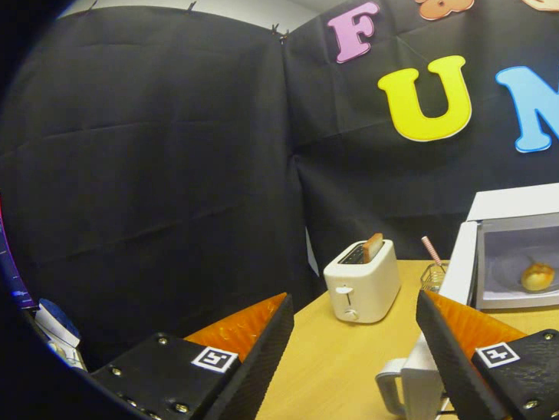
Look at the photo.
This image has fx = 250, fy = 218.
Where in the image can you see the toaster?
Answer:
(362, 281)
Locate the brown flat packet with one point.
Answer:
I'd need a view that shows the brown flat packet, and this one doesn't.
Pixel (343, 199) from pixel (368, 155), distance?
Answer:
About 214mm
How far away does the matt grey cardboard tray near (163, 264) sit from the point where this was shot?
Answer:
I can't spot any matt grey cardboard tray.
